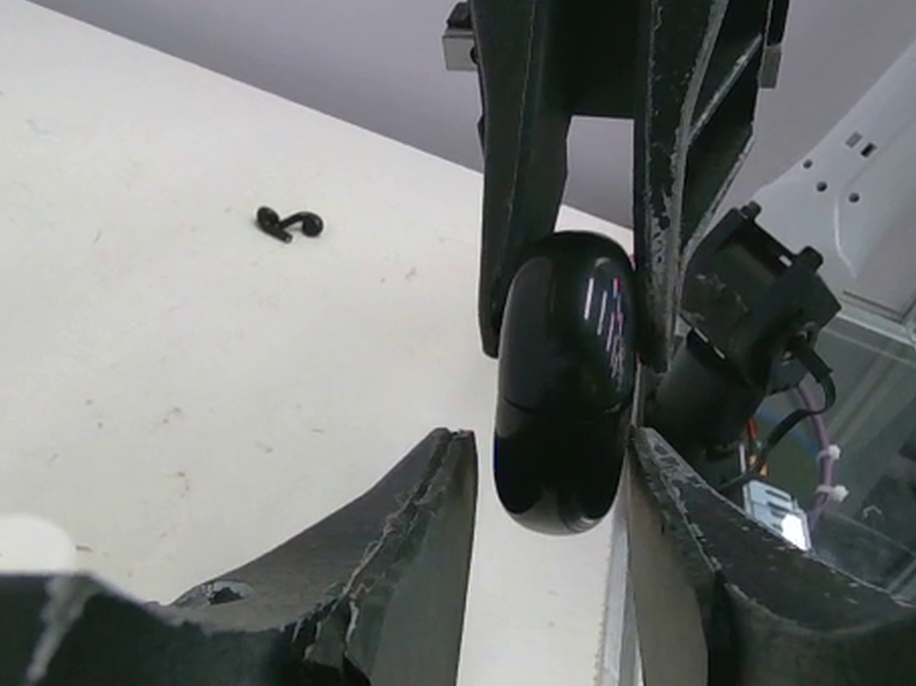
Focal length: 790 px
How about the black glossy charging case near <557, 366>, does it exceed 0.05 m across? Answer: No
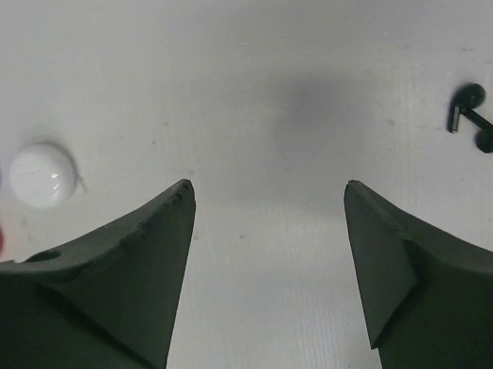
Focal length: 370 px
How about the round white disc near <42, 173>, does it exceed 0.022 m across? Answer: Yes
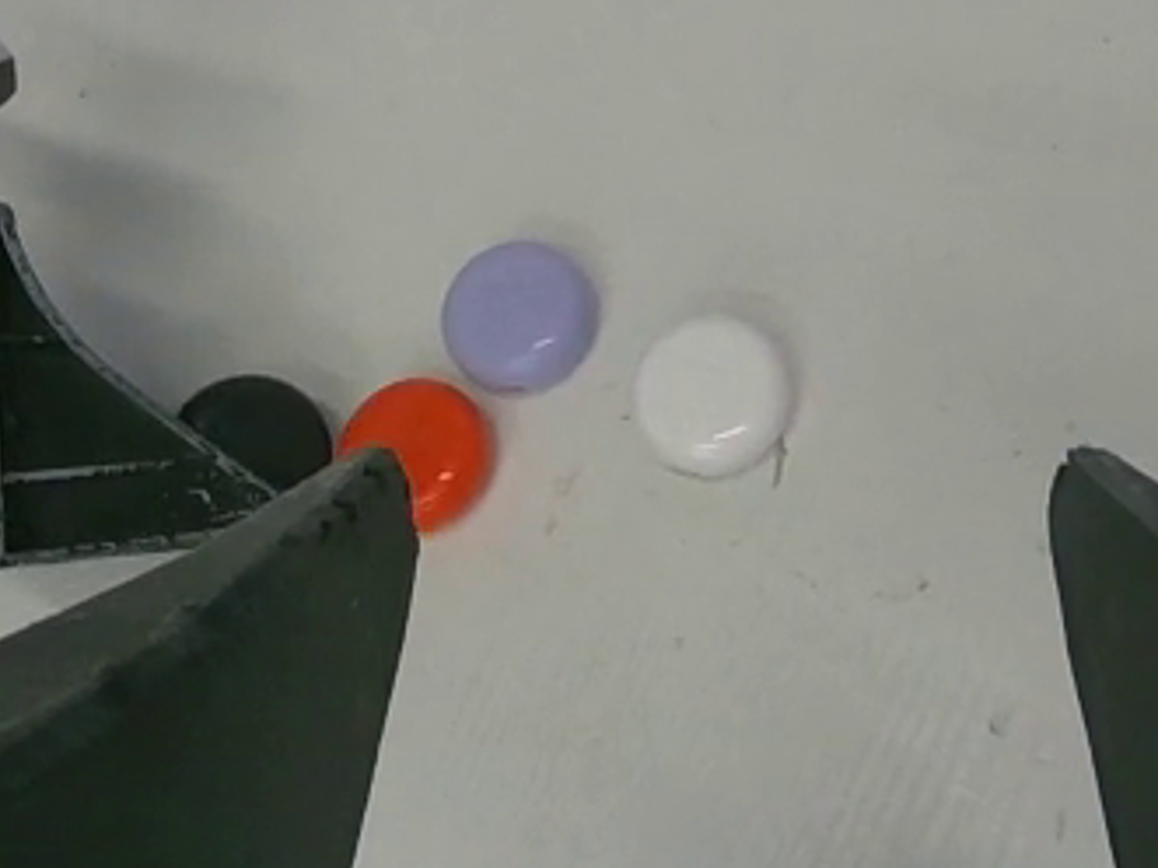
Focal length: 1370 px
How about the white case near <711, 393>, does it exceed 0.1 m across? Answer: No
